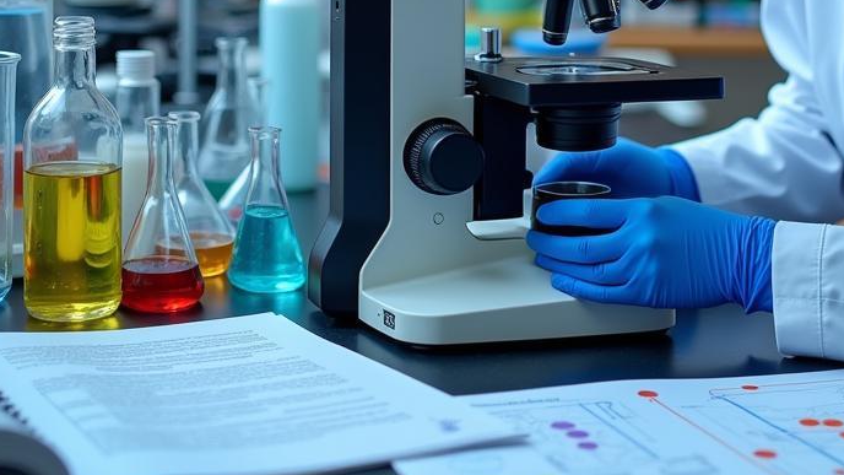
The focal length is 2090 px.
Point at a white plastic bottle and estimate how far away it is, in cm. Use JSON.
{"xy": [291, 64], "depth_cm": 181.6}
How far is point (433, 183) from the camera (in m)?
1.428
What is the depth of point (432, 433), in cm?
121.1
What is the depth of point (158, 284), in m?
1.444
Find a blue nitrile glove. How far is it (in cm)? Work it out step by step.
Location: (660, 253)
Endpoints: (526, 241), (771, 263)
Span in the image = √((771 - 526)² + (263 - 241)²) = 246 px
Physical span ≈ 16.6 cm
Depth = focal length · physical span / span in the image = 2090 · 16.6 / 246 = 141.0 cm
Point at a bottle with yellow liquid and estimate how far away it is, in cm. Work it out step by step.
Location: (71, 189)
Endpoints: (71, 319), (74, 15)
Span in the image = √((74 - 71)² + (319 - 15)²) = 304 px
Physical span ≈ 20.6 cm
Depth = focal length · physical span / span in the image = 2090 · 20.6 / 304 = 141.6 cm
